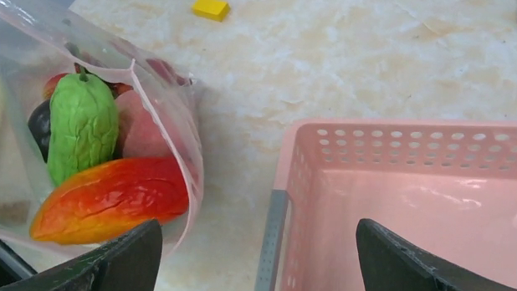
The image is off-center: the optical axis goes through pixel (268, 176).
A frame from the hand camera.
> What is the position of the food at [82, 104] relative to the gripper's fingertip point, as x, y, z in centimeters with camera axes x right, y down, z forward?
[-11.6, -6.6, 8.2]
